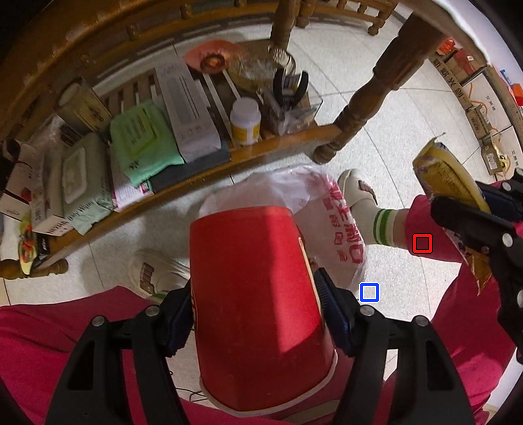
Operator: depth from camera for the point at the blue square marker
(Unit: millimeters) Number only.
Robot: 510
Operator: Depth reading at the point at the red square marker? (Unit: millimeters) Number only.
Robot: 265
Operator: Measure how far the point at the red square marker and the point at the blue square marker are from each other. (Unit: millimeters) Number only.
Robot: 305
